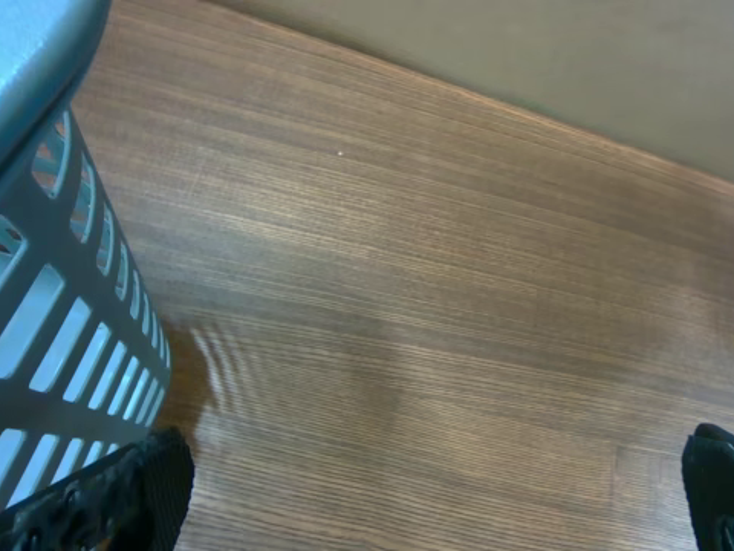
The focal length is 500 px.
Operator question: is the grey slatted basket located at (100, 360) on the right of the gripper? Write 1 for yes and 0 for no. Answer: 0
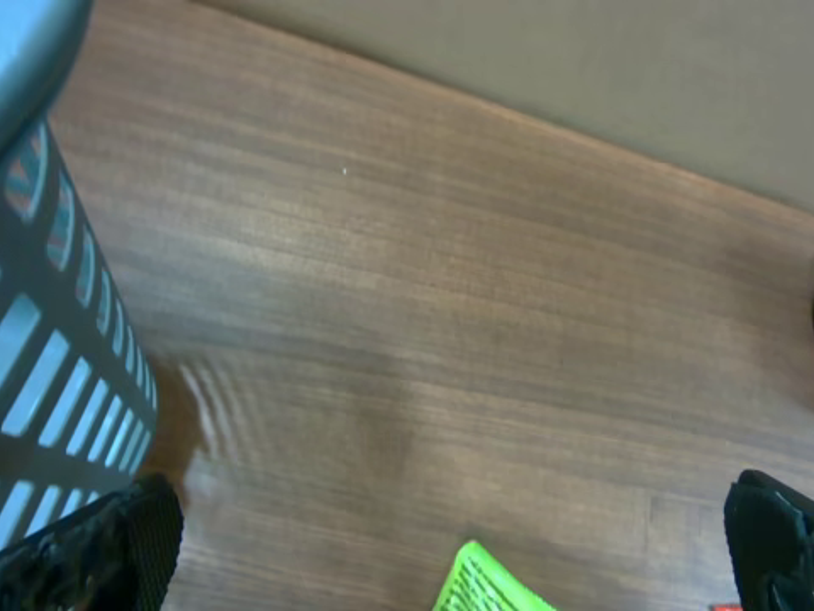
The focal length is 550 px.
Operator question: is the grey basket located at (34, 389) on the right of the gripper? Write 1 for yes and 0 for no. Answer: 0
